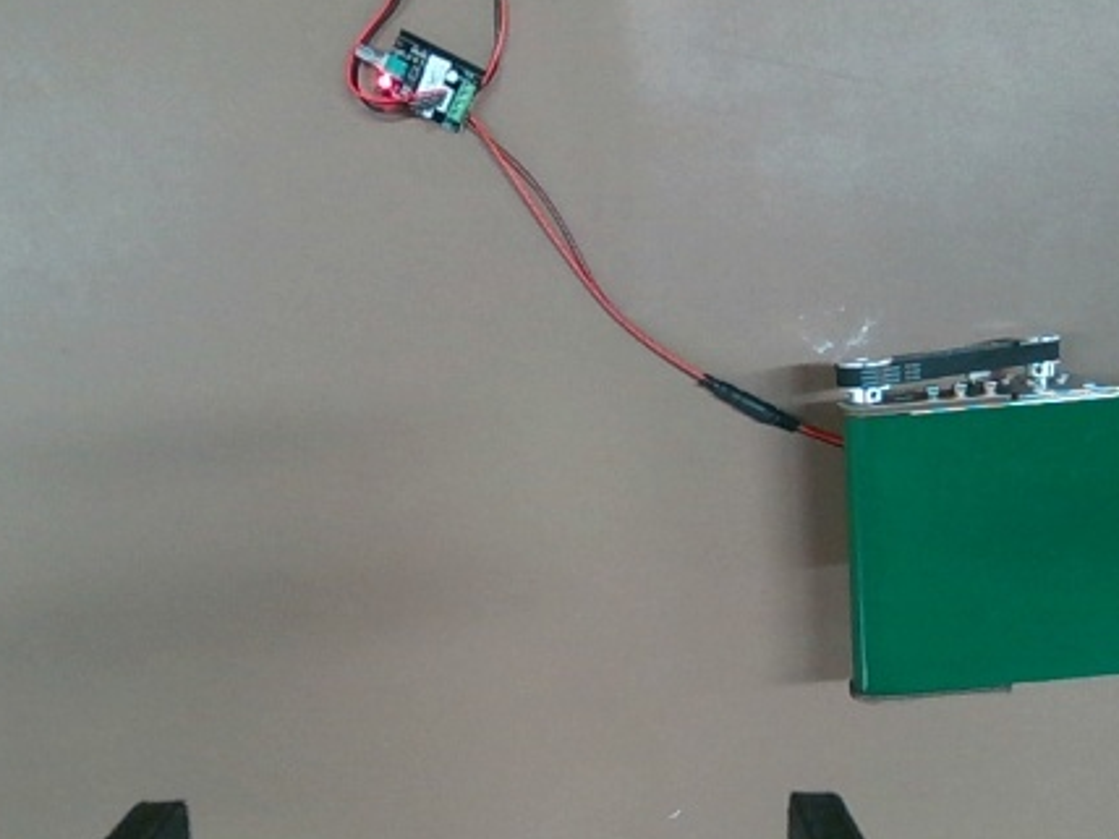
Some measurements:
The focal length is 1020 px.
Width of the small circuit board at (443,84) please. Report lengths in mm. Digits only.
50
Can you tell how far the small circuit board at (443,84) is from the camera in mm? Digits only.
526
